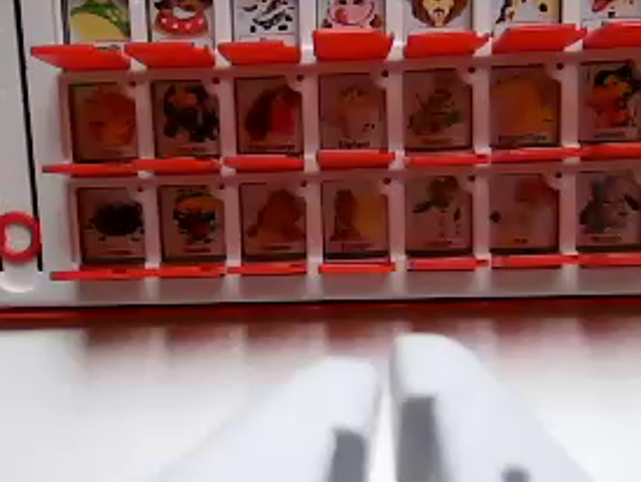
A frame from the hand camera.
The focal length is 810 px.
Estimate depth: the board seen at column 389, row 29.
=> Around 30.1 centimeters.
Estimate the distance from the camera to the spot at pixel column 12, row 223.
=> Around 30.9 centimeters.
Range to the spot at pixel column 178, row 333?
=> Around 31.0 centimeters.
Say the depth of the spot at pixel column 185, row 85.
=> Around 30.5 centimeters.
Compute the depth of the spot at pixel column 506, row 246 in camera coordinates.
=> Around 30.9 centimeters.
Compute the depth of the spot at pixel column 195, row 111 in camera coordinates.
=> Around 30.7 centimeters.
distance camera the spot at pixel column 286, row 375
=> Around 29.5 centimeters.
